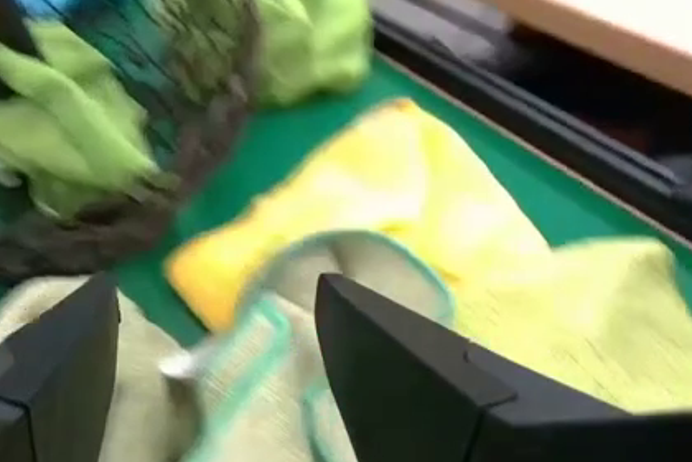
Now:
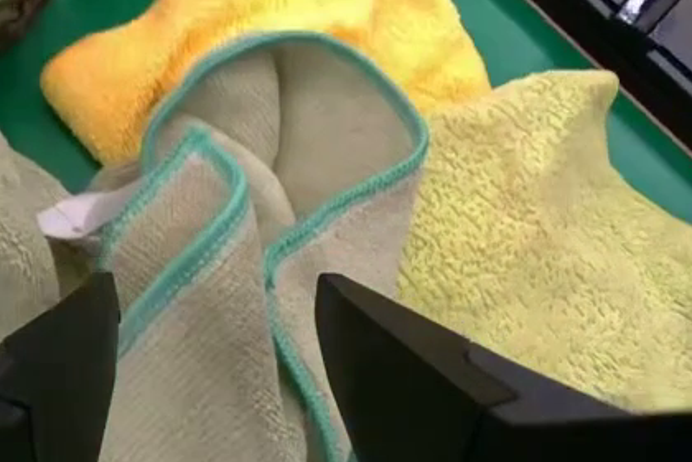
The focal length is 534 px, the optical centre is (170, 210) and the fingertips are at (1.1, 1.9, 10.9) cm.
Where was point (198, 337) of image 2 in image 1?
[254, 437]
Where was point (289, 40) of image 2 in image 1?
[340, 235]
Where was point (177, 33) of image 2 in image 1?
[262, 231]
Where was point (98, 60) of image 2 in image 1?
[206, 253]
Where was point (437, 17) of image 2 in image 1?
[490, 204]
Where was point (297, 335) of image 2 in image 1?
[338, 446]
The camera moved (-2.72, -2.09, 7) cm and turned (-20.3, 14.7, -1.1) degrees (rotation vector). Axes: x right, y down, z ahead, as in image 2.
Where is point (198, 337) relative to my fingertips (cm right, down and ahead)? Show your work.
Same point in image 1: (254, 437)
Lens distortion: small
Without the rotation = (254, 437) rotated by (20.3, -14.7, 1.1) degrees = (111, 234)
Disparity in y = 234 - 337 = -103 px
Pixels from centre = 234 - 210 = 24 px
Depth = (focal length * move down - pixels from centre * move ahead) / disparity = (534 * (-2.09) - 24 * 7) / (-103) = (-1116.06 - 168) / (-103) = -1284.06 / (-103) = 12.5 cm
Right of the camera = (x - centre x) * depth / focal length = (198 - 170) * 12.5 / 534 = 0.7 cm
Down from the camera = (y - centre y) * depth / focal length = (337 - 210) * 12.5 / 534 = 3.0 cm
Offset = (right, down, depth) - fingertips = (0.7, 3.0, 12.5) - (1.1, 1.9, 10.9) = (-0.4, 1.1, 1.6) cm
Would closing now pinch that exact spot? maybe
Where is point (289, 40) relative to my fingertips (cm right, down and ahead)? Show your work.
Same point in image 1: (340, 235)
Lens distortion: small
Without the rotation = (340, 235) rotated by (20.3, -14.7, 1.1) degrees = (202, 45)
Disparity in x = 202 - 289 = -87 px
Pixels from centre = 202 - 170 = 32 px
Depth = (focal length * move right - pixels from centre * move ahead) / disparity = (534 * (-2.72) - 32 * 7) / (-87) = (-1452.48 - 224) / (-87) = -1676.48 / (-87) = 19.3 cm
Right of the camera = (x - centre x) * depth / focal length = (289 - 170) * 19.3 / 534 = 4.3 cm
Down from the camera = (y - centre y) * depth / focal length = (40 - 210) * 19.3 / 534 = -6.1 cm
Offset = (right, down, depth) - fingertips = (4.3, -6.1, 19.3) - (1.1, 1.9, 10.9) = (3.2, -8.0, 8.4) cm
Would closing now pinch that exact spot? no
